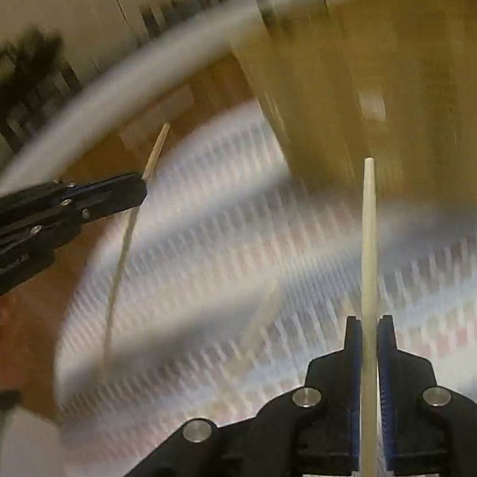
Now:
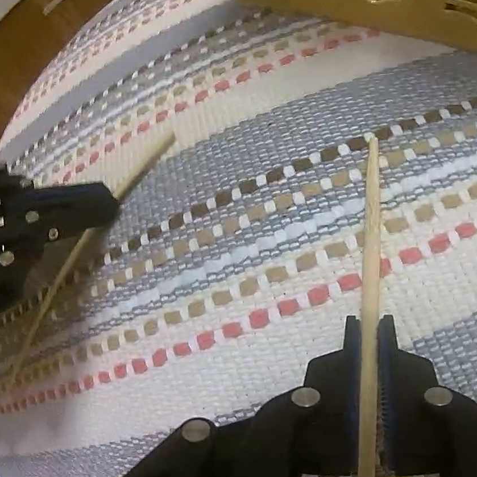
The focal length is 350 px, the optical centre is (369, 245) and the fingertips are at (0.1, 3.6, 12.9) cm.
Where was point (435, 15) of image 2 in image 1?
[425, 176]
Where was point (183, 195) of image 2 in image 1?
[241, 327]
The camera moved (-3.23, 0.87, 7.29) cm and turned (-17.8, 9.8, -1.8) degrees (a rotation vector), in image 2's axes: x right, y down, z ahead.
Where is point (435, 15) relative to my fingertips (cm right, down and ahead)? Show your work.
In image 1: (425, 176)
Lens distortion: too large to triangulate
Depth ≈ 15.8 cm
Right of the camera ≈ 3.6 cm
Down from the camera ≈ -12.5 cm
From the fingertips = (right, down, depth) − fingertips = (3.6, -12.5, 15.8) − (0.1, 3.6, 12.9) = (3.5, -16.1, 2.9) cm
If I closed now, would that point be between the fingertips? no
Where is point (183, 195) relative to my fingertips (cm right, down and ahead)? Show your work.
In image 1: (241, 327)
Lens distortion: too large to triangulate
Depth ≈ 14.9 cm
Right of the camera ≈ -8.8 cm
Down from the camera ≈ -2.3 cm
From the fingertips = (right, down, depth) − fingertips = (-8.8, -2.3, 14.9) − (0.1, 3.6, 12.9) = (-8.9, -5.9, 2.0) cm
If I closed now, would that point be between the fingertips? no
